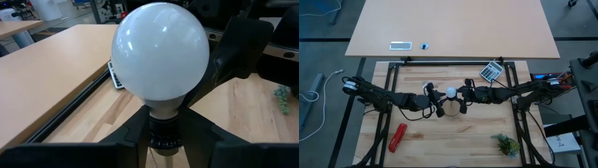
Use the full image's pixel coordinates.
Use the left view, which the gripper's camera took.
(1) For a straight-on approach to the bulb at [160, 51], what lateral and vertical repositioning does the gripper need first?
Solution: The in-plane displacement between the gripper axis and the bulb at [160, 51] amounts to 0.005 m left and 0.046 m up.
